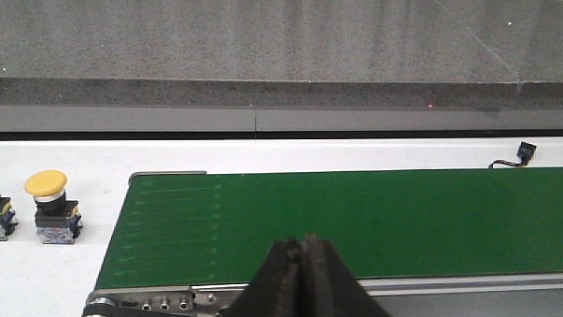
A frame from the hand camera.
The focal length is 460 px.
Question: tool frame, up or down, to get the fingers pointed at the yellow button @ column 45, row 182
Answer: down

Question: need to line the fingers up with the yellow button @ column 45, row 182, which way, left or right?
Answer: left

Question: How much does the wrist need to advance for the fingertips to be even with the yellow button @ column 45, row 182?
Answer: approximately 333 millimetres

